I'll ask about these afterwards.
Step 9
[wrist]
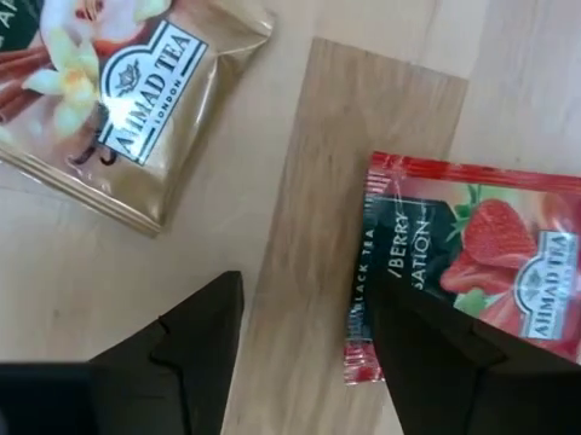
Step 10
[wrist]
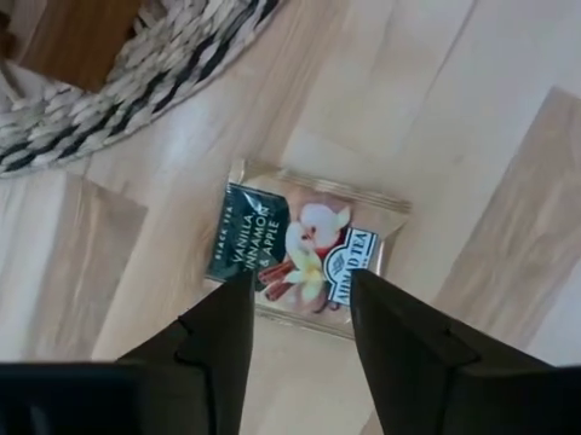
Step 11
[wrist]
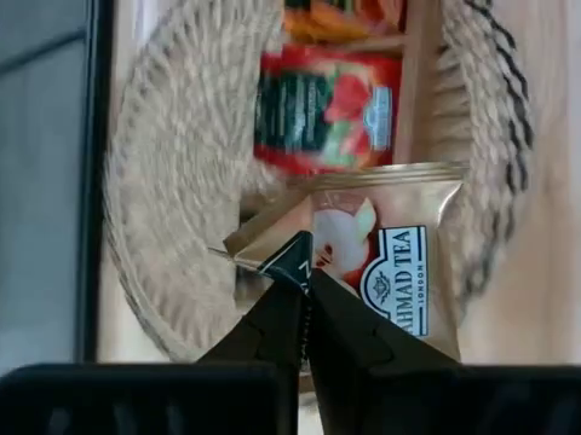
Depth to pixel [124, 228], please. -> around 385 mm
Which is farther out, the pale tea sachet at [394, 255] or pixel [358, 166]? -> pixel [358, 166]
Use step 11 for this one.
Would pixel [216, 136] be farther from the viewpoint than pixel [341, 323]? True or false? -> true
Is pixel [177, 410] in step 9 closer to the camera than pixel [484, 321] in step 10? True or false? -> true
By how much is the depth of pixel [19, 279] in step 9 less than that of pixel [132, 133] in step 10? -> 81 mm
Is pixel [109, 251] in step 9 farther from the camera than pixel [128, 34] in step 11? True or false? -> false
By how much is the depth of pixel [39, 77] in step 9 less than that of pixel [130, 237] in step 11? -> 306 mm
